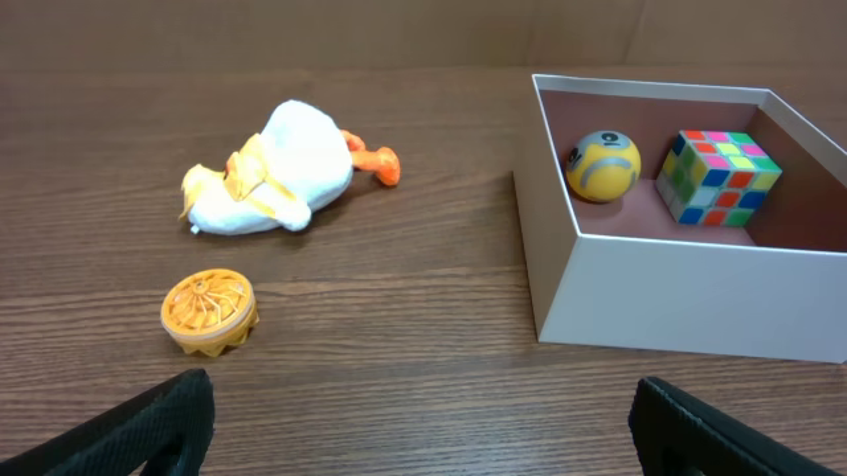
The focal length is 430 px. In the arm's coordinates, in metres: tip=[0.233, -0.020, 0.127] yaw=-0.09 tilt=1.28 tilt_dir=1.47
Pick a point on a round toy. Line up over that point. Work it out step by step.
Round toy: at (604, 159)
Going straight down, the gripper lands: below the image
Offset right in the image ≈ 0.144 m
Offset up in the image ≈ 0.241 m
Image right, in the arm's axes = (cos(yaw), sin(yaw)) = (cos(-0.09), sin(-0.09)) = (0.996, -0.090)
Image up, in the arm's axes = (-sin(yaw), cos(yaw)) = (0.090, 0.996)
Move = offset right * image right + offset up * image up = 0.144 * (0.996, -0.090) + 0.241 * (0.090, 0.996) = (0.165, 0.227) m
Goal = tip + move = (0.233, -0.020) + (0.165, 0.227) = (0.398, 0.207) m
Length of the move = sqrt(0.165^2 + 0.227^2) = 0.281 m
Lined up before moving (within 0.02 m)? 0.281 >= 0.02, so no
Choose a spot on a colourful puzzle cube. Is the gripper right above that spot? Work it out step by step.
Colourful puzzle cube: at (719, 176)
Going straight down, the gripper lands: below the image
Offset right in the image ≈ 0.228 m
Offset up in the image ≈ 0.223 m
Image right, in the arm's axes = (cos(yaw), sin(yaw)) = (cos(-0.09), sin(-0.09)) = (0.996, -0.090)
Image up, in the arm's axes = (-sin(yaw), cos(yaw)) = (0.090, 0.996)
Move = offset right * image right + offset up * image up = 0.228 * (0.996, -0.090) + 0.223 * (0.090, 0.996) = (0.247, 0.202) m
Goal = tip + move = (0.233, -0.020) + (0.247, 0.202) = (0.480, 0.182) m
Length of the move = sqrt(0.247^2 + 0.202^2) = 0.319 m
Lined up (within 0.02 m)? 0.319 >= 0.02, so no
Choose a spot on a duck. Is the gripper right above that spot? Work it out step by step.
Duck: at (283, 177)
Going straight down, the gripper lands: below the image
Offset right in the image ≈ -0.095 m
Offset up in the image ≈ 0.204 m
Image right, in the arm's axes = (cos(yaw), sin(yaw)) = (cos(-0.09), sin(-0.09)) = (0.996, -0.090)
Image up, in the arm's axes = (-sin(yaw), cos(yaw)) = (0.090, 0.996)
Move = offset right * image right + offset up * image up = -0.095 * (0.996, -0.090) + 0.204 * (0.090, 0.996) = (-0.076, 0.212) m
Goal = tip + move = (0.233, -0.020) + (-0.076, 0.212) = (0.157, 0.192) m
Length of the move = sqrt((-0.076)^2 + 0.212^2) = 0.225 m
Lined up (within 0.02 m)? 0.225 >= 0.02, so no
